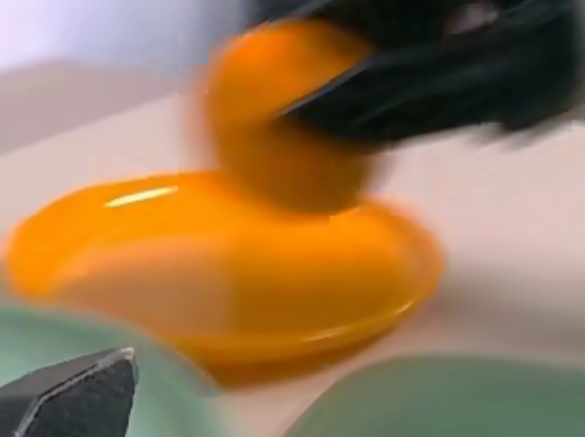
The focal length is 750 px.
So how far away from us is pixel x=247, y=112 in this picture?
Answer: The camera is 0.261 m from pixel x=247, y=112.
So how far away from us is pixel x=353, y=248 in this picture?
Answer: The camera is 0.383 m from pixel x=353, y=248.
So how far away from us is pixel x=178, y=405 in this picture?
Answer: The camera is 0.221 m from pixel x=178, y=405.
